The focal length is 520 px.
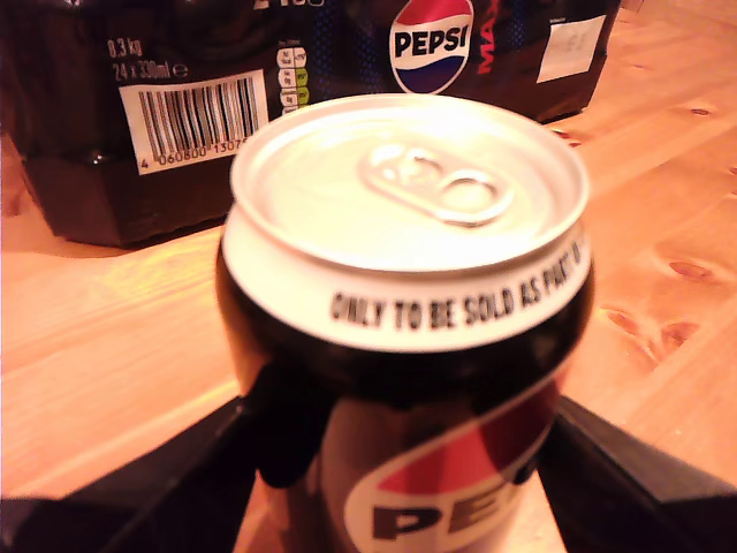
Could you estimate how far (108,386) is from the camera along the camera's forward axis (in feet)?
0.59

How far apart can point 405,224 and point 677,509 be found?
0.06 metres

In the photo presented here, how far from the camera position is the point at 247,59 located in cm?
21.5

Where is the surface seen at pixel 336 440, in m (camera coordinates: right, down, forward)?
(-0.006, 0.022, 0.074)

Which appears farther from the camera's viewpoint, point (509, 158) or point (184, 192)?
point (184, 192)

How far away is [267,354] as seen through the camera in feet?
0.23

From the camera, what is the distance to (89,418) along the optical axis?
0.562ft

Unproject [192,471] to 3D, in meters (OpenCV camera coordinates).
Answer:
(-0.032, 0.033, 0.092)

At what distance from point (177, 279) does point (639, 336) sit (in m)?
0.20

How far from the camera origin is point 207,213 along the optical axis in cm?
24.4

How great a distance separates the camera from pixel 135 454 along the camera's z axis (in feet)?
0.54

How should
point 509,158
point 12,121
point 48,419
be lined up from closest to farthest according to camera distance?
point 509,158 → point 48,419 → point 12,121

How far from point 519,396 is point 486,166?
0.04 meters

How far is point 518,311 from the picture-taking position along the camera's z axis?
6.9cm

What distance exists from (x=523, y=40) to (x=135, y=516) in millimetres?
326

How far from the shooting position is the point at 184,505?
0.294 feet

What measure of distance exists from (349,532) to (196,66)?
7.18 inches

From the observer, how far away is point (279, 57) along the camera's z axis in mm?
224

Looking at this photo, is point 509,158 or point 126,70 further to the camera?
point 126,70

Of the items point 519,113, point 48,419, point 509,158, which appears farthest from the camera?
point 519,113

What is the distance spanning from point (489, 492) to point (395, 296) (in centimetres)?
4.4

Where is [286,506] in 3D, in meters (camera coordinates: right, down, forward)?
(-0.017, 0.043, 0.101)

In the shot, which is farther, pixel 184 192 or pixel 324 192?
pixel 184 192
